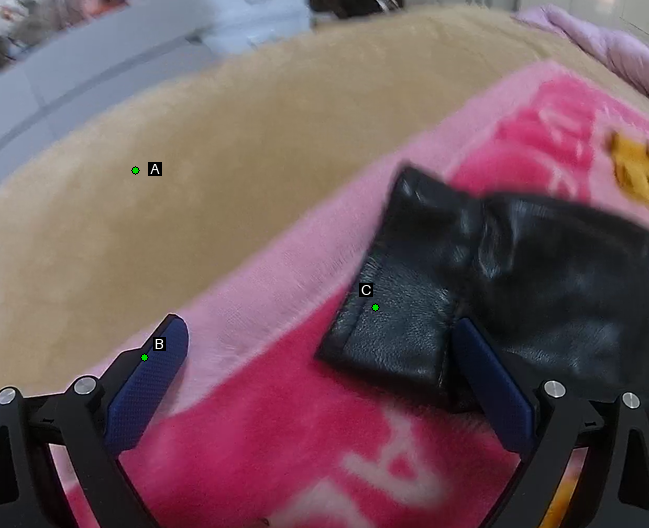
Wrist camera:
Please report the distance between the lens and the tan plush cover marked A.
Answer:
214 mm
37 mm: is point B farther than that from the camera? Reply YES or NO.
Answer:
YES
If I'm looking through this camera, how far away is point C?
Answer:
125 mm
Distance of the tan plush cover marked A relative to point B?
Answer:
190 mm
